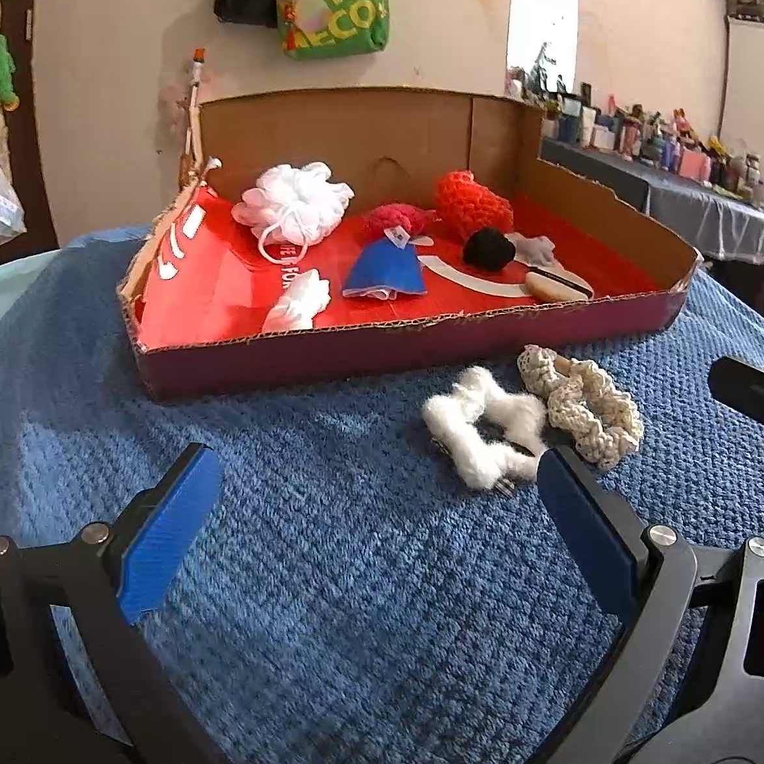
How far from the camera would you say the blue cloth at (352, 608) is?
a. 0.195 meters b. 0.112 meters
b. 0.112 meters
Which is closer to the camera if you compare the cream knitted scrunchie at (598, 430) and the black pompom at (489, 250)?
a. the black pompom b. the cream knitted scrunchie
b. the cream knitted scrunchie
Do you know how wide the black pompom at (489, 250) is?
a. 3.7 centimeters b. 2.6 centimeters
a. 3.7 centimeters
